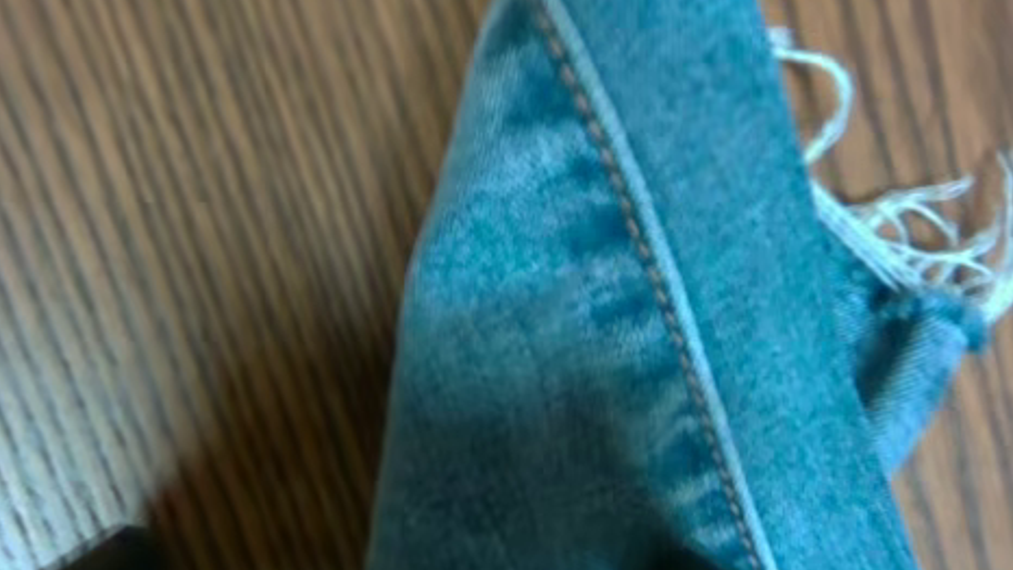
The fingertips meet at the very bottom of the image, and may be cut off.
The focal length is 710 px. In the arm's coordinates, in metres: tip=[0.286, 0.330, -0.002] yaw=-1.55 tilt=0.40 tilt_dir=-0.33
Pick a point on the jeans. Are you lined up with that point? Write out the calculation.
Jeans: pixel (672, 377)
Spot straight below the gripper: (399, 567)
Error right in the image ≈ 0.035 m
Error up in the image ≈ 0.026 m
Image right, in the arm's axes = (cos(yaw), sin(yaw)) = (cos(-1.55), sin(-1.55)) = (0.021, -1.000)
Image up, in the arm's axes = (-sin(yaw), cos(yaw)) = (1.000, 0.021)
Move = error right × image right + error up × image up = 0.035 × (0.021, -1.000) + 0.026 × (1.000, 0.021) = (0.027, -0.034) m
Goal = tip + move = (0.286, 0.330) + (0.027, -0.034) = (0.313, 0.296) m
Distance to move = √(0.027² + (-0.034)²) = 0.043 m
Lined up (within 0.02 m)? 0.043 ≥ 0.02, so no
